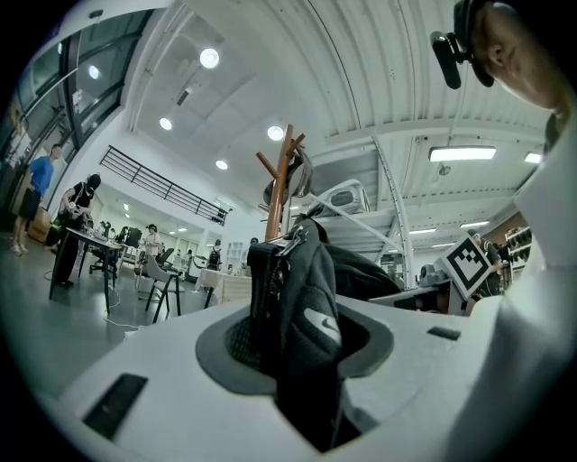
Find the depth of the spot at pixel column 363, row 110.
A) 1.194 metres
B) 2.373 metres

A

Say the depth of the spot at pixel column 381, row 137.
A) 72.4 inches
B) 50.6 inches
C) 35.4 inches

B

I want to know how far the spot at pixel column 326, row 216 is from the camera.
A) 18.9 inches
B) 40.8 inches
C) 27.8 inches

C

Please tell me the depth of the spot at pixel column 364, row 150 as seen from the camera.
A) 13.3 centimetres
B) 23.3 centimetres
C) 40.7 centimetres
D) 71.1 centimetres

D

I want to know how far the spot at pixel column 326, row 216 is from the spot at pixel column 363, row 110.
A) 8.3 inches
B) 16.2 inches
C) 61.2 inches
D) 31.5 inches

C

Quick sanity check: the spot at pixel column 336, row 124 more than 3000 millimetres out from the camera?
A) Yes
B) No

B

